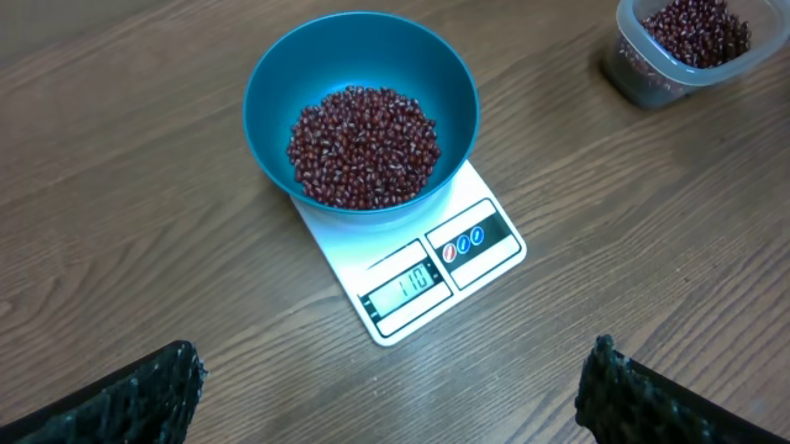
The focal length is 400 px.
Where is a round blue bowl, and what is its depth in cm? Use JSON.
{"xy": [352, 48], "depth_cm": 33.3}
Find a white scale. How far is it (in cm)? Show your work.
Location: (415, 257)
Edges: (337, 276), (489, 189)
Apparent size = √((489 − 337)² + (276 − 189)²) = 175 px
Physical size ≈ 15.2 cm
Depth = focal length × physical size ÷ apparent size = 400 × 15.2 ÷ 175 = 34.7 cm
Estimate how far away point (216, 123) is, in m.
0.392
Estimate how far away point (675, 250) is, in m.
0.367
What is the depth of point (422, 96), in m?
0.349
